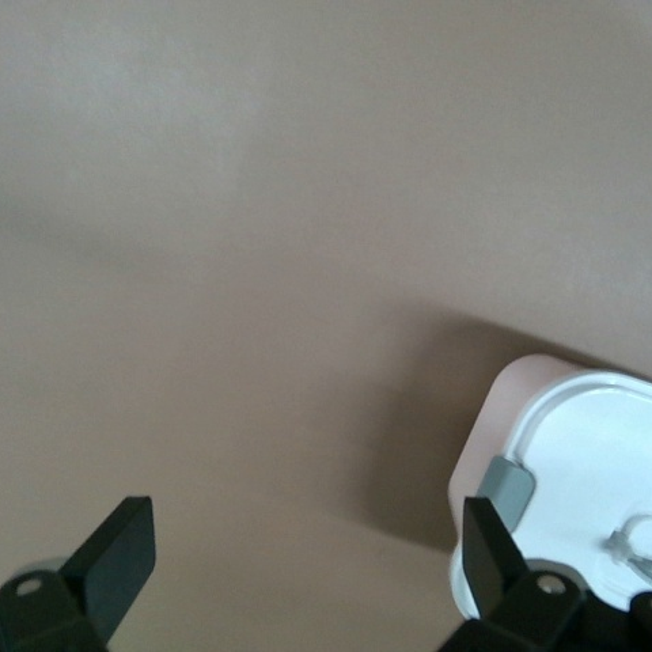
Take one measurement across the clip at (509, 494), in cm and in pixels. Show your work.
Real size: about 3.7 cm
Endpoints: (482, 481), (527, 503)
Size in pixels = sqrt((527 - 482)^2 + (503 - 481)^2) = 50 px
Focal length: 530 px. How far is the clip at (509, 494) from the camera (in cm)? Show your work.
Distance from the camera = focal length * real size / size in pixels = 530 * 3.7 / 50 = 39.2 cm
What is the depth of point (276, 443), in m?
0.55
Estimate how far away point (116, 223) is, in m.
0.50
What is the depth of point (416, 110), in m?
0.47
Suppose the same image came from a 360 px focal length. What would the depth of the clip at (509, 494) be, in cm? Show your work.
Distance from the camera = focal length * real size / size in pixels = 360 * 3.7 / 50 = 26.6 cm
